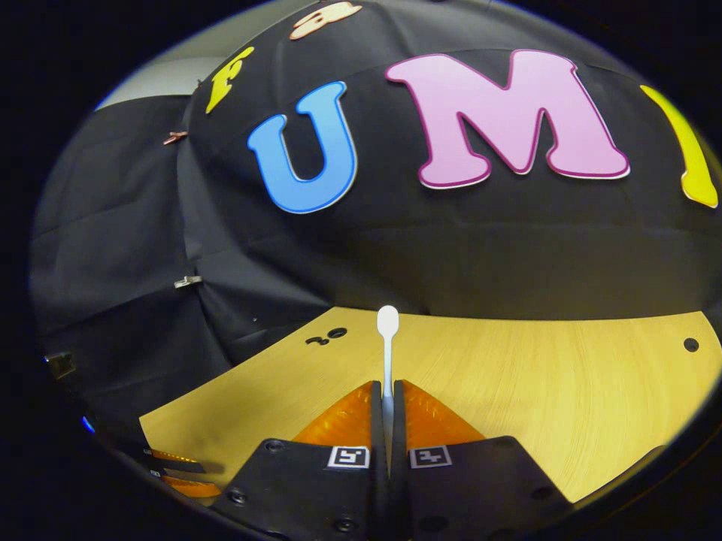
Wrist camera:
closest between the surface at (478, 273) and the surface at (283, 281) = the surface at (478, 273)
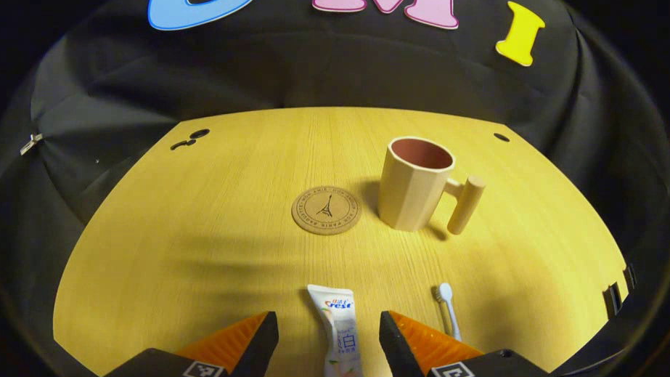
closest between the beige cup near (411, 189) and the surface at (237, 54) = the beige cup near (411, 189)
